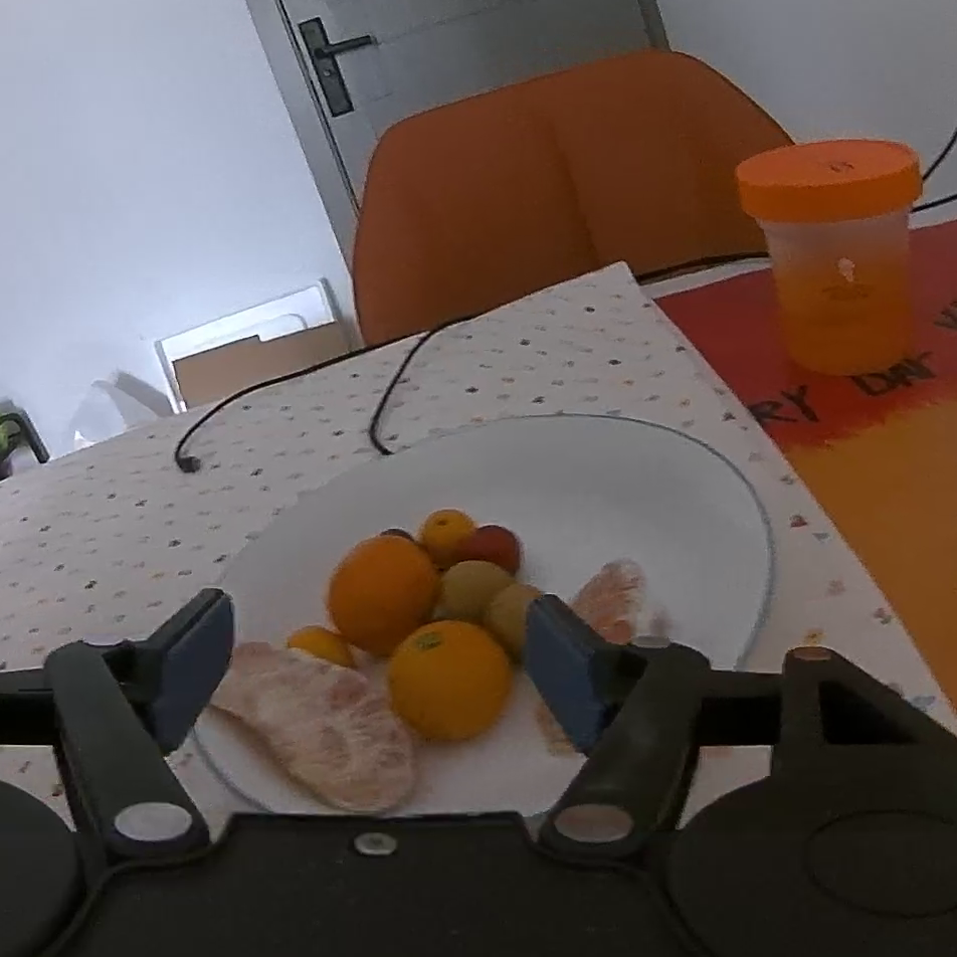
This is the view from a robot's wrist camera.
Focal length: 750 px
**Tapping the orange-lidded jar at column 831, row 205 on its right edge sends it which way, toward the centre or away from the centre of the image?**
toward the centre

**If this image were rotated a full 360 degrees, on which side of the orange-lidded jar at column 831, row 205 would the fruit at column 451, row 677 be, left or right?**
left

